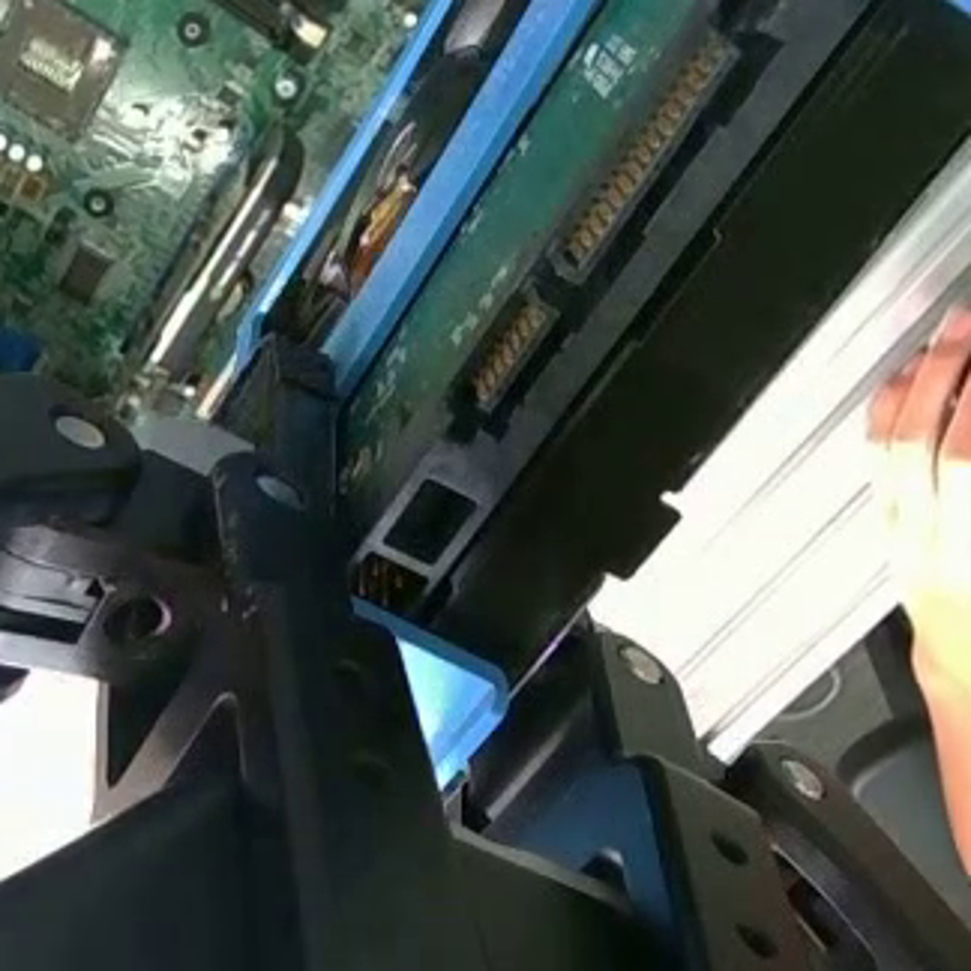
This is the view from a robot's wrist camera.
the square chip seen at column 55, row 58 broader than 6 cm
no
